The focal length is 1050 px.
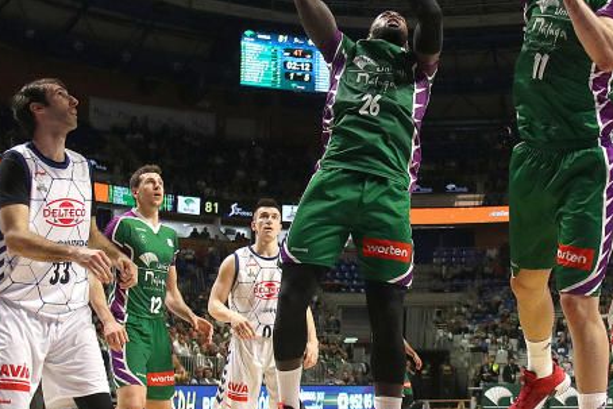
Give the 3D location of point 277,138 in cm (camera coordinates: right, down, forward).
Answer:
(-104, -244, 3892)

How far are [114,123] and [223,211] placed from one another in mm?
4578

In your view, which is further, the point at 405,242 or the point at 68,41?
the point at 68,41

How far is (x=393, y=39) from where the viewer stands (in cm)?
566

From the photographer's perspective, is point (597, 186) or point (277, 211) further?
point (277, 211)

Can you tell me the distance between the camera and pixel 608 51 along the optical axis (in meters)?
4.98

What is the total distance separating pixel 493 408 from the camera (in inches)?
1137

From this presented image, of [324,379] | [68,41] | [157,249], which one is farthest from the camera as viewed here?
[68,41]

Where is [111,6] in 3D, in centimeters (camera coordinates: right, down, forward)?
(-560, -575, 3101)

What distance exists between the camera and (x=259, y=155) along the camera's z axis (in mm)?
36822

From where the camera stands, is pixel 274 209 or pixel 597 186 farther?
pixel 274 209

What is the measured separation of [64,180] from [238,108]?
3290 cm

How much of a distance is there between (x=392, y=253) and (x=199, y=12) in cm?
2745

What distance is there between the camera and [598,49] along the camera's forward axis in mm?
4957

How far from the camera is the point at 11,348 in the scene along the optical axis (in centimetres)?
533

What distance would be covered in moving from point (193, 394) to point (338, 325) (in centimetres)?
1267

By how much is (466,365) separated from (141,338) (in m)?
25.7

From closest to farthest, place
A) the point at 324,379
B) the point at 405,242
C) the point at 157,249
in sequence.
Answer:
1. the point at 405,242
2. the point at 157,249
3. the point at 324,379

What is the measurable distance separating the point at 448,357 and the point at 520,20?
1070cm

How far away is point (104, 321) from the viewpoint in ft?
20.3

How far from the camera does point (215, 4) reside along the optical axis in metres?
30.1

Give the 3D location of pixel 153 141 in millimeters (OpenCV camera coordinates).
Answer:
(-4971, -2085, 35007)

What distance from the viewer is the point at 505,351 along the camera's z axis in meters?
31.2
